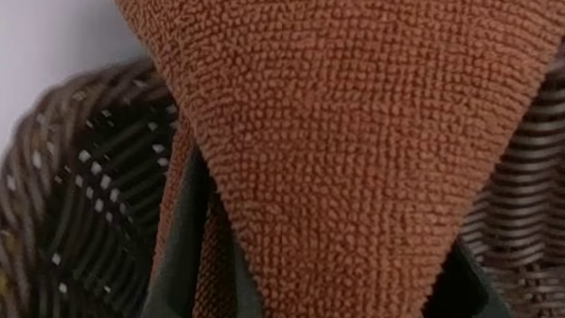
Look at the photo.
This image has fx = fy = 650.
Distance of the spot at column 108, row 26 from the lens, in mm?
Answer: About 179 mm
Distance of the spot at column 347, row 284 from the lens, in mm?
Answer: About 77 mm
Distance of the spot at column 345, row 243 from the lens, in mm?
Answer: About 78 mm
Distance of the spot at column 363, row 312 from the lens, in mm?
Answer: About 77 mm
